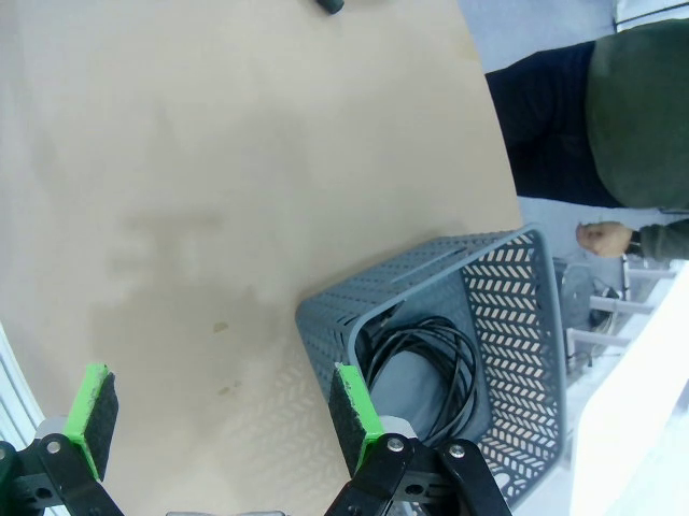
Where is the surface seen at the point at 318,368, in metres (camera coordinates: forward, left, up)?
(0.321, 0.017, -0.082)

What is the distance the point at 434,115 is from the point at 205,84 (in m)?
0.218

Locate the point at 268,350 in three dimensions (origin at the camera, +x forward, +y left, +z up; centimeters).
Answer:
(34.1, 6.2, -7.2)

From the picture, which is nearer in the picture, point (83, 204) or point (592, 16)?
point (83, 204)

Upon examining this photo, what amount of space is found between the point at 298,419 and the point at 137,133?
0.980 ft

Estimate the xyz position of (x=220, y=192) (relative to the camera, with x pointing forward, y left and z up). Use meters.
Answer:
(0.338, 0.106, 0.069)

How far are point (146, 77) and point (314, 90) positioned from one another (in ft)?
0.522

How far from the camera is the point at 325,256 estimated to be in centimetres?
34.0

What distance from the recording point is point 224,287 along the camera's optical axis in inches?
13.35

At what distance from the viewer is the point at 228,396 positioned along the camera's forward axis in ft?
1.114

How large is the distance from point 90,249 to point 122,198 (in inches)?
2.10

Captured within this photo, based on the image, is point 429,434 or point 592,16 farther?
point 592,16

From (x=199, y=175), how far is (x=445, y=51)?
0.878 ft

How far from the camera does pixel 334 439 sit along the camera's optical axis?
1.122ft

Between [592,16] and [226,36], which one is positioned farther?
[592,16]

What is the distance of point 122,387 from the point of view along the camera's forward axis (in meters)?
0.313

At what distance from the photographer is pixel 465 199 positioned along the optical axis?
0.341 m

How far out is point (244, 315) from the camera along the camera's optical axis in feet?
1.115

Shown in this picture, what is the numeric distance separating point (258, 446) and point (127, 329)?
163mm

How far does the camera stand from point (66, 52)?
0.262 metres

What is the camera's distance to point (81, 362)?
0.295 meters
